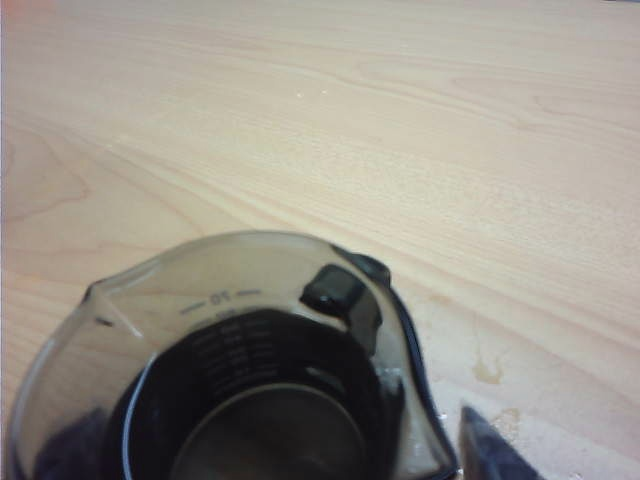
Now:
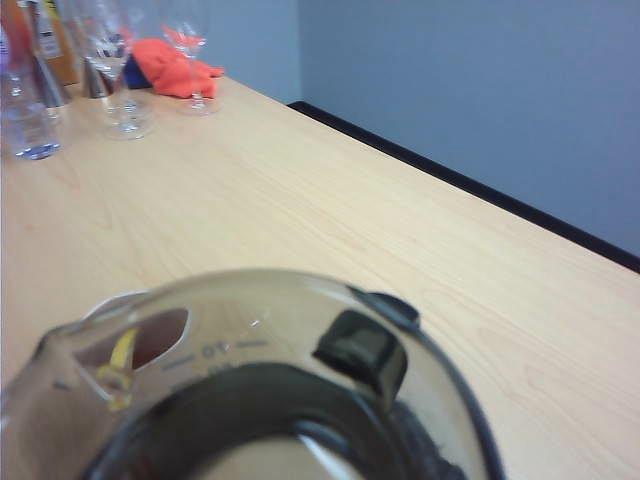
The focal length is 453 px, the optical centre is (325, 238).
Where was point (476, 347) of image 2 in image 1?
[454, 96]
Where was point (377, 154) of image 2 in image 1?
out of view
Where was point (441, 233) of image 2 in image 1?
[367, 17]
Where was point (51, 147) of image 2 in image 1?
out of view
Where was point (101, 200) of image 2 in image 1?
out of view
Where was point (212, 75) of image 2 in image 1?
out of view
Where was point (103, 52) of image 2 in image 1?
out of view
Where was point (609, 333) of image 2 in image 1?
[621, 49]
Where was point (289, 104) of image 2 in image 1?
hidden
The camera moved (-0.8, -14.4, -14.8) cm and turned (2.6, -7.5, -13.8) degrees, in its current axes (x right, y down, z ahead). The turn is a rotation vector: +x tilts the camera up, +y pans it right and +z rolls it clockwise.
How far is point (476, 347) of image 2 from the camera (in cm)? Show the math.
In image 1: (454, 96)
Lens distortion: small
With the camera's turn undone = (454, 96) rotated by (-2.6, 7.5, 13.8) degrees = (548, 155)
Parallax in y = 155 - 347 = -192 px
Pixels from centre = 155 - 238 = -83 px
Depth = (focal length * move down - pixels from centre * move ahead) / parallax = (453 * (-14.4) - (-83) * (-14.8)) / (-192) = (-6523.2 - 1228.4) / (-192) = -7751.6 / (-192) = 40.4 cm
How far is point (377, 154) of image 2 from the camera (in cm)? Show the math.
In image 1: out of view, so can't triangulate
Depth ~ 67.8 cm
